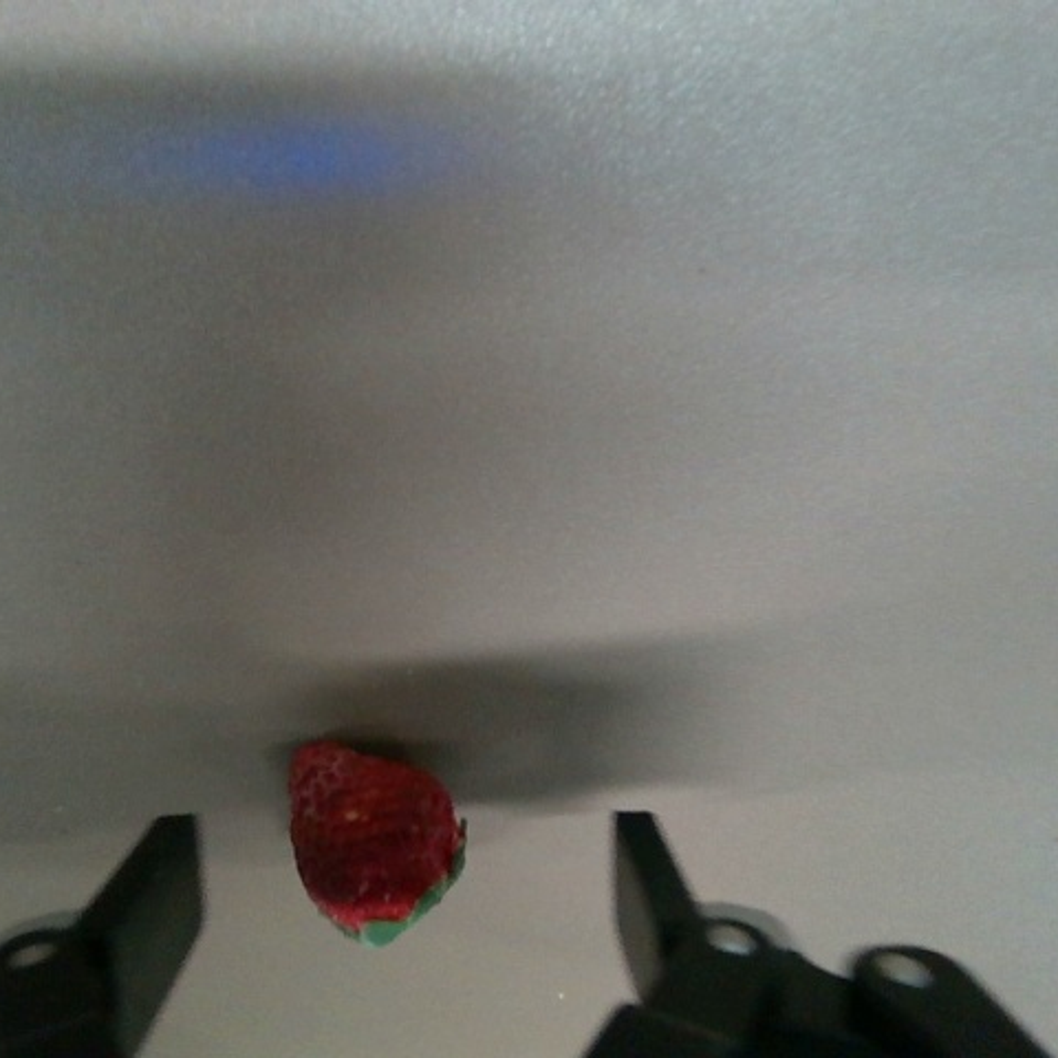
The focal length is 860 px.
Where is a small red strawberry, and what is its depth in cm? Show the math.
Location: (378, 832)
Edges: (376, 757), (376, 944)
Size in the image = 944 − 757 = 187 px
Real size ≈ 3.3 cm
Distance = focal length × real size ÷ size in the image = 860 × 3.3 ÷ 187 = 15.2 cm
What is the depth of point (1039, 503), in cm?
15.1
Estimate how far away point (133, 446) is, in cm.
13.6
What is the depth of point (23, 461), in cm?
13.6
